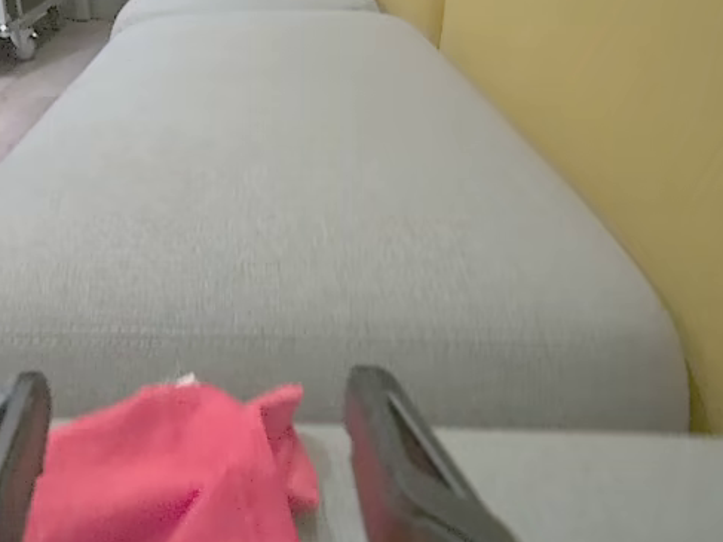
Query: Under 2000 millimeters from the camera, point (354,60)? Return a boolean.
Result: true
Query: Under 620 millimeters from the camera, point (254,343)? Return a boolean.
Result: true
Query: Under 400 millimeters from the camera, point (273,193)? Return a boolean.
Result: false
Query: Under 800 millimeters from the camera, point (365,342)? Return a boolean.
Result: true
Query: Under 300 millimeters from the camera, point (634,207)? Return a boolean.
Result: false
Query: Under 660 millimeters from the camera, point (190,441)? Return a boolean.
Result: true
